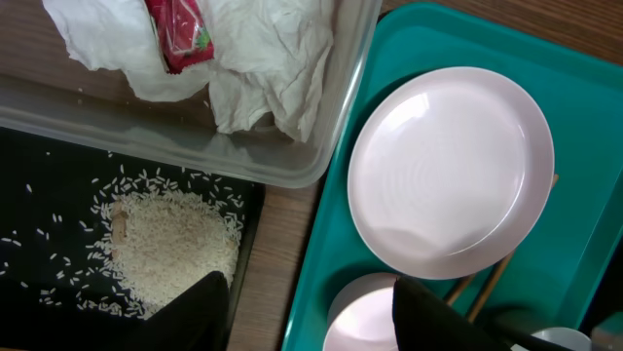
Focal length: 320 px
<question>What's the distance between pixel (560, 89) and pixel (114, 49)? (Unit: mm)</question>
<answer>roughly 375 millimeters</answer>
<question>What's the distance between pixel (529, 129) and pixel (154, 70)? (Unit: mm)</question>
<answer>roughly 320 millimeters</answer>
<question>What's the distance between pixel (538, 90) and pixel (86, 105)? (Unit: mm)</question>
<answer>roughly 383 millimeters</answer>
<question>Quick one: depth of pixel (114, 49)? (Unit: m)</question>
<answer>That's 0.226 meters.</answer>
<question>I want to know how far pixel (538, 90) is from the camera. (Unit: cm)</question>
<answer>28.4 centimeters, roughly.</answer>
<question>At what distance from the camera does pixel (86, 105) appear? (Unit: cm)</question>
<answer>Looks like 24.1 centimeters.</answer>
